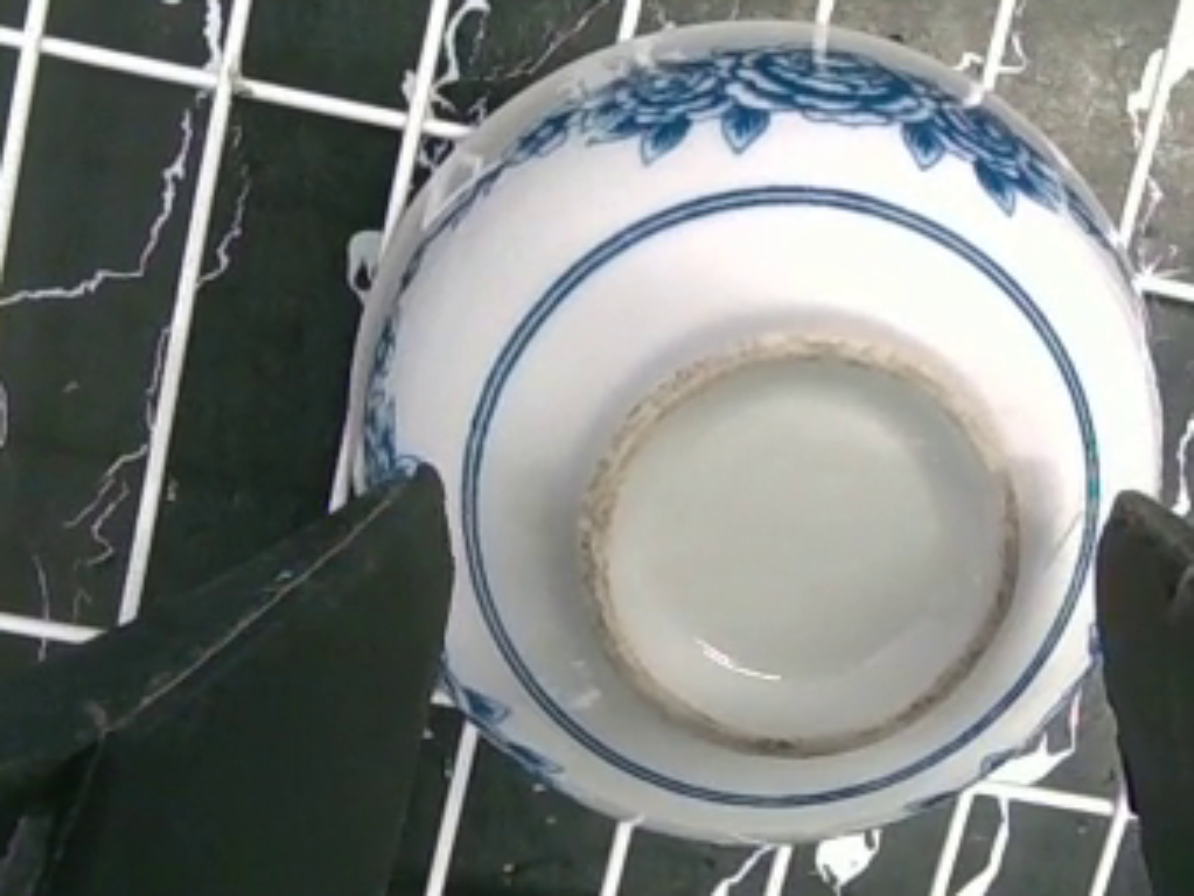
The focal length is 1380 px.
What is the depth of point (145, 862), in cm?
7.9
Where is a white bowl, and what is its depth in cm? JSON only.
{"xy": [751, 334], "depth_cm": 14.8}
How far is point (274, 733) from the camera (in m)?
0.10
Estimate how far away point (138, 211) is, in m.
0.23
